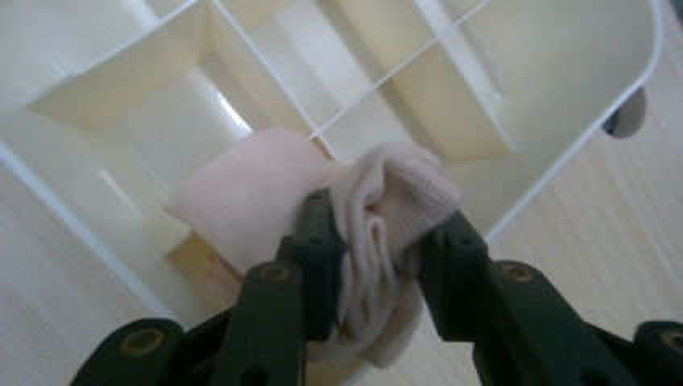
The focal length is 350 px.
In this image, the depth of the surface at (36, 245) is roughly 0.140 m.
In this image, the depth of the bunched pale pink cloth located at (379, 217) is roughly 0.087 m.
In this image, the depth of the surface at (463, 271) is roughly 0.073 m.
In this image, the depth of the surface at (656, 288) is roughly 0.242 m.
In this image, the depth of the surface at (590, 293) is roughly 0.225 m.
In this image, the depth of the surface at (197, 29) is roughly 0.127 m.
